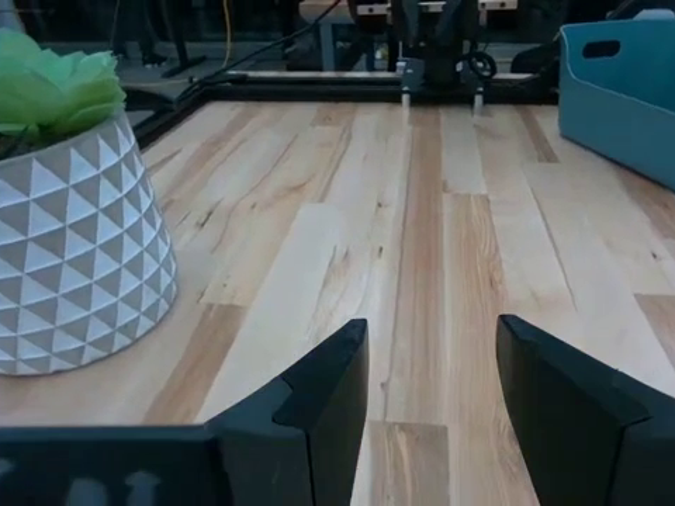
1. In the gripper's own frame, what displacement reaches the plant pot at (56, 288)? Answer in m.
Left by 0.186 meters, down by 0.042 meters, forward by 0.121 meters.
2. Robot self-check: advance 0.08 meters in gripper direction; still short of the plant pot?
Yep.
